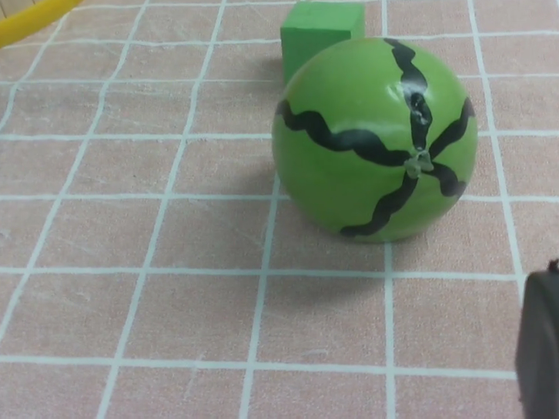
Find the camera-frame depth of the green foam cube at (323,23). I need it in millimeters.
Roughly 329 mm
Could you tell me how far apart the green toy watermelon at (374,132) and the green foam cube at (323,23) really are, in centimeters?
Roughly 11.1 cm
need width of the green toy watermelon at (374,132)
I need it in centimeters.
Roughly 7.3 cm
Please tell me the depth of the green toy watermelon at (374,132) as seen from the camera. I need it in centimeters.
Roughly 23.2 cm
